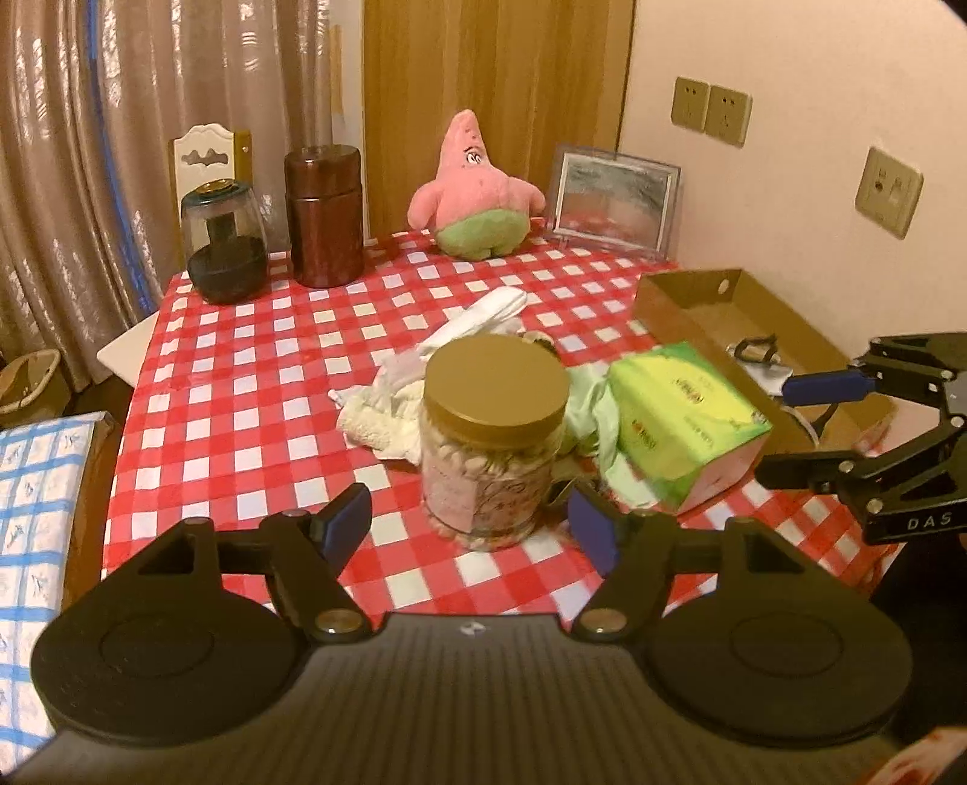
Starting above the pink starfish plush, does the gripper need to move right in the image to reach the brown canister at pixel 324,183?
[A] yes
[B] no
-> B
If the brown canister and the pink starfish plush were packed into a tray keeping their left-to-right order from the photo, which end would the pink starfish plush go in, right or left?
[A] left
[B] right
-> B
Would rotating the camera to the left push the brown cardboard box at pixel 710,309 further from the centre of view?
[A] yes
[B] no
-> A
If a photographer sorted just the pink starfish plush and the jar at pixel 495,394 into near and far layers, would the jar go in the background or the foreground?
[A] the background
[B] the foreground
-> B
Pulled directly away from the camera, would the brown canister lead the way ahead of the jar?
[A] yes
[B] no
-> A
